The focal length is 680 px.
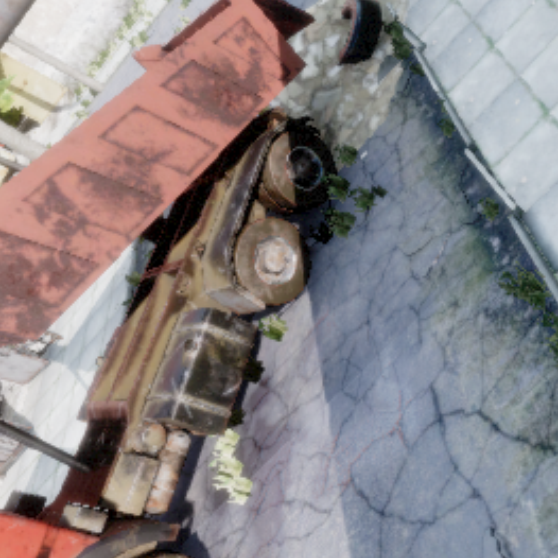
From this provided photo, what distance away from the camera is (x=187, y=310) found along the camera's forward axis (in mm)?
10239

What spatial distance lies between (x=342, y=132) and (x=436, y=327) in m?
4.85

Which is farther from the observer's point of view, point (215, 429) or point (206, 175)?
point (206, 175)

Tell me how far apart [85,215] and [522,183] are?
17.0 ft

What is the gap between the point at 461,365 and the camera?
7307 millimetres

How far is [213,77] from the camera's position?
989 centimetres

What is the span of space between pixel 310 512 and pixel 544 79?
19.0ft

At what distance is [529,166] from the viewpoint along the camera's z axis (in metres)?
7.48

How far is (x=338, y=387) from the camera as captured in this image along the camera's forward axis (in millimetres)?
9007

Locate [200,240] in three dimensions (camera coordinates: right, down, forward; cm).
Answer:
(-107, -63, 1044)

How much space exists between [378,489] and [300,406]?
2056 mm

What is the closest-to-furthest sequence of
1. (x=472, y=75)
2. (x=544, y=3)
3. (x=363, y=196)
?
(x=544, y=3), (x=472, y=75), (x=363, y=196)

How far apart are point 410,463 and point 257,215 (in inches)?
190

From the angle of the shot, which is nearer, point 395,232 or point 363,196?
point 395,232

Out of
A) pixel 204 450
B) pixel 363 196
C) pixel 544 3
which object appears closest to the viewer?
pixel 544 3

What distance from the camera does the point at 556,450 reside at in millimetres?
5971

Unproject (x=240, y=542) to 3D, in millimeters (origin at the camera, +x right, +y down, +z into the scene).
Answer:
(-335, 3094, 9491)

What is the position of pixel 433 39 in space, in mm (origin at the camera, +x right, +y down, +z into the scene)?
(2491, -3912, 10438)

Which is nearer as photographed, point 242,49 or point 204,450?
point 242,49

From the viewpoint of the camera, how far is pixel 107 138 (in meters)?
9.00

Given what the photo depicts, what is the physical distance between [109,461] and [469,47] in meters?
7.31

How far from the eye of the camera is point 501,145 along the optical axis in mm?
8026

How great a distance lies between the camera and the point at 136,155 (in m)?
9.14
